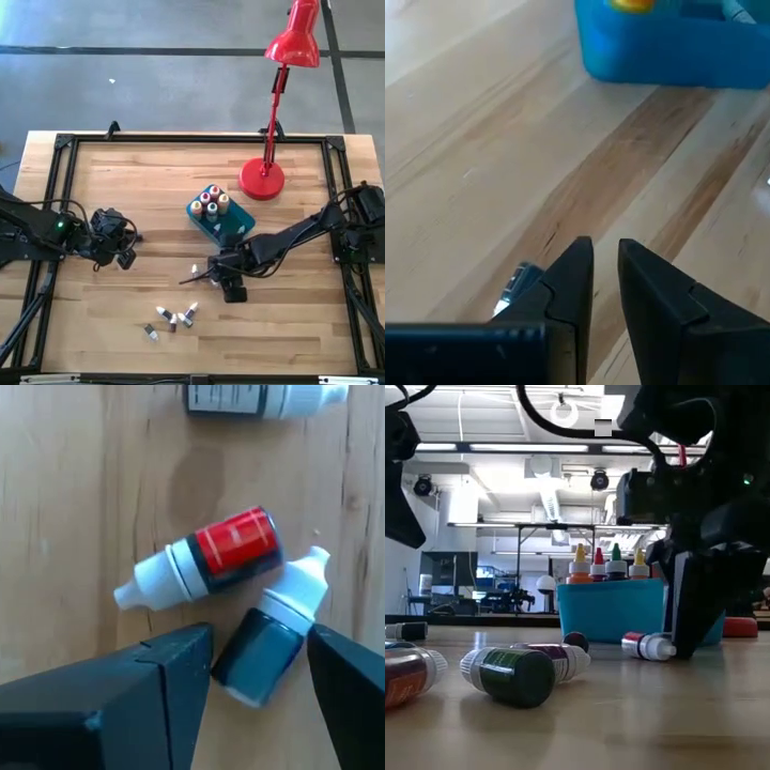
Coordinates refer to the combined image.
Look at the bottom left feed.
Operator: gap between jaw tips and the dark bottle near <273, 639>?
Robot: 17 millimetres.
